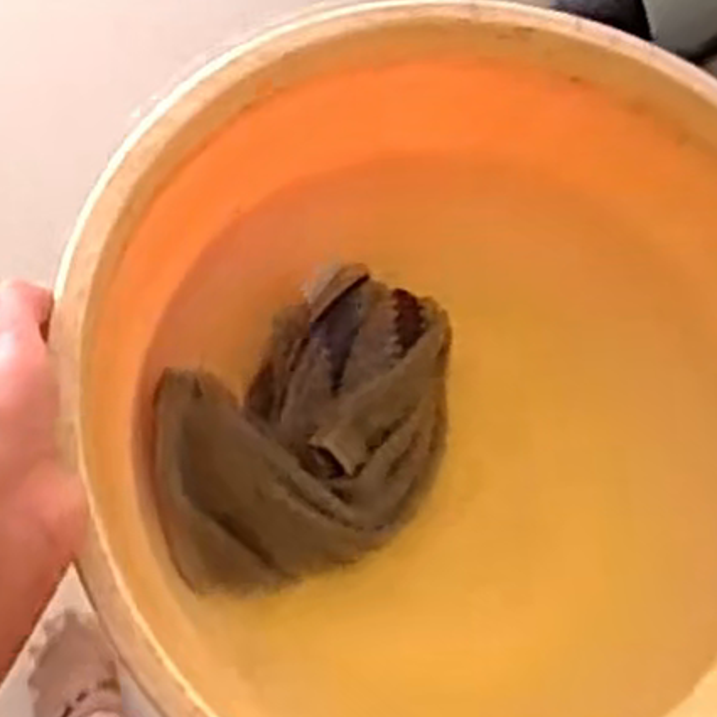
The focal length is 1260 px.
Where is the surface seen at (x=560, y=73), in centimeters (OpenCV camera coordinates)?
(9.1, -13.0, 59.4)

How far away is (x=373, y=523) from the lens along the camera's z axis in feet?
1.861

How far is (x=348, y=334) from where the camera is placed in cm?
59.2

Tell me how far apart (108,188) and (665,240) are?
0.945 ft

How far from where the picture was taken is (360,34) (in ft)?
1.859

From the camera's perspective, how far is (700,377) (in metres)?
0.636

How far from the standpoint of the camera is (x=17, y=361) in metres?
0.414

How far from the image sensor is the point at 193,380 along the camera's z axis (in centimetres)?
56.7

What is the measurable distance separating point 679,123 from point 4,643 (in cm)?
39.3

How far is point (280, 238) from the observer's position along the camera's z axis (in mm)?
640

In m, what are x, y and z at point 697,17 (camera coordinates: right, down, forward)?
(0.351, -0.355, 1.372)

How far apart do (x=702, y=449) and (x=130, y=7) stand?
4.717 feet

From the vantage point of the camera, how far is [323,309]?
1.971 feet

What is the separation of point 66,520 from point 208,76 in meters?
0.210

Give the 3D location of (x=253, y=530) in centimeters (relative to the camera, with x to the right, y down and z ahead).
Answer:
(-4.7, 7.7, 55.5)

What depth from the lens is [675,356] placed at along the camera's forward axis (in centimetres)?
64.3
